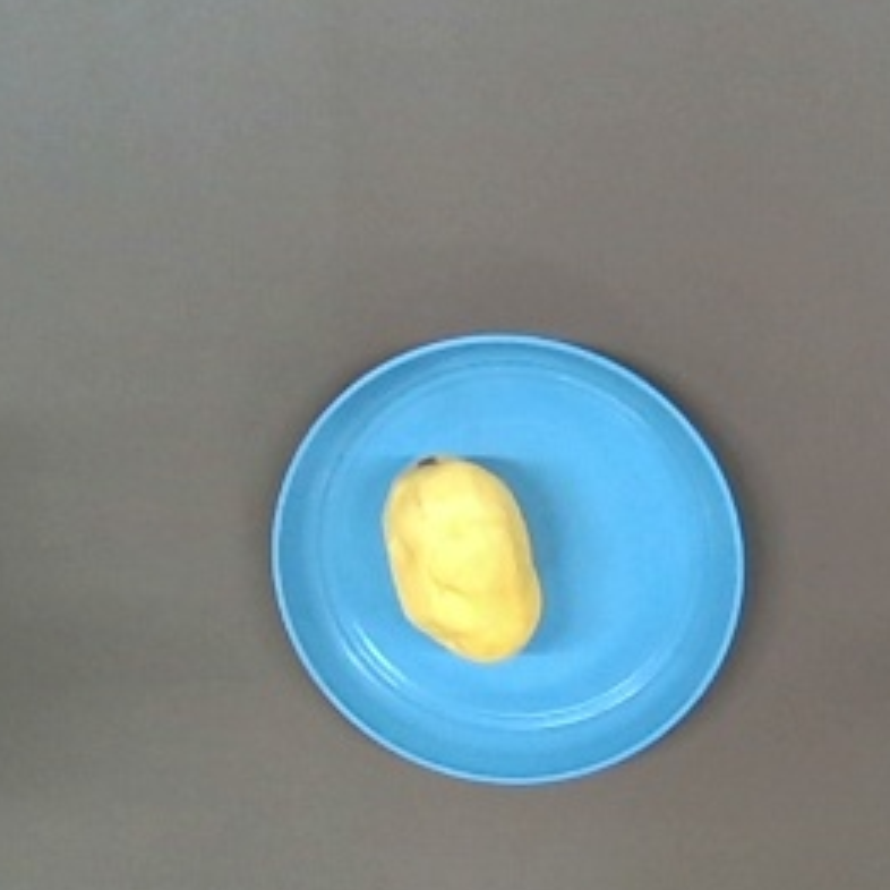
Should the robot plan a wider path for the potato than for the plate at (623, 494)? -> no
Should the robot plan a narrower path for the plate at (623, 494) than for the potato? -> no
